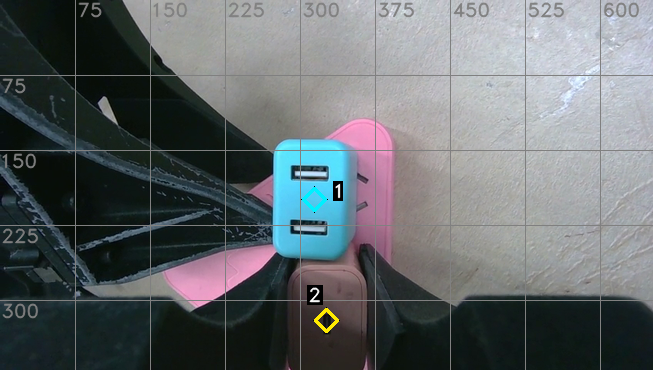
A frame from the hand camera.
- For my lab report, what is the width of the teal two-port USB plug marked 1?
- approximately 2.8 centimeters
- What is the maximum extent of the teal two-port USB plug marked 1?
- approximately 3.9 centimeters
